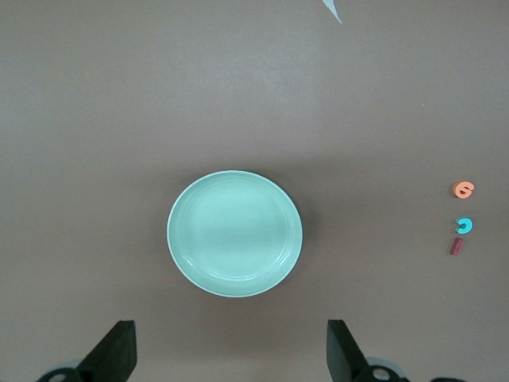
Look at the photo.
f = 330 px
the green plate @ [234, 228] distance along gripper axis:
32.7 centimeters
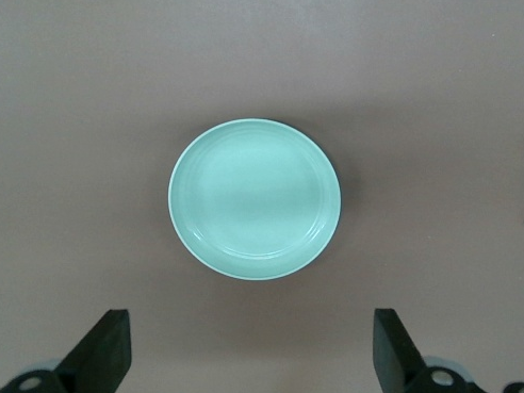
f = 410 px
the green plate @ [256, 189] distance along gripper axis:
32.6 centimeters
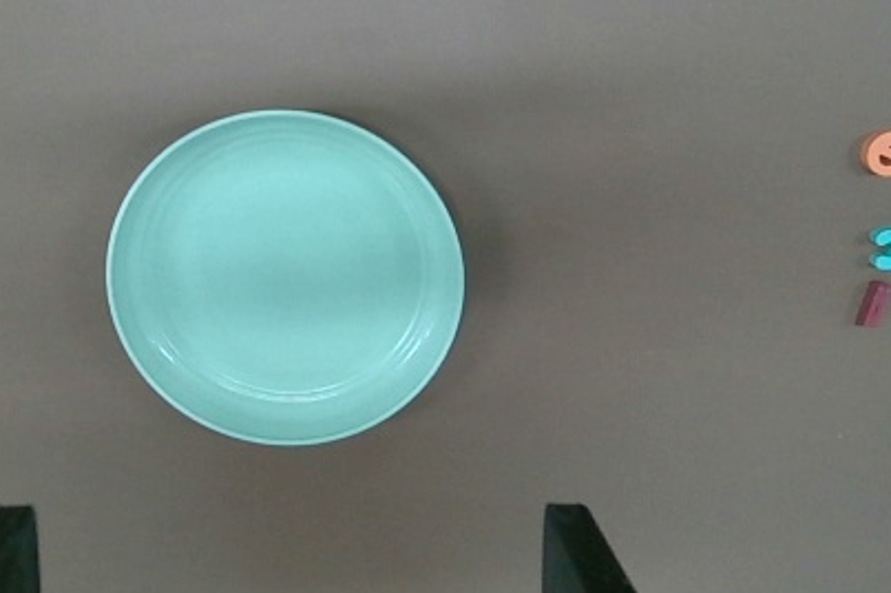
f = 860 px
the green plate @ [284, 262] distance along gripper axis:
32.7 centimeters
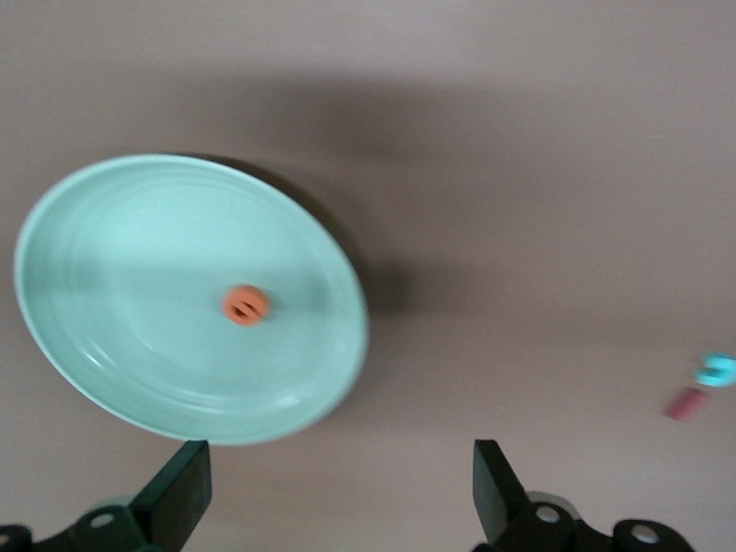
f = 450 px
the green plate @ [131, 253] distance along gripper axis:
10.3 centimeters
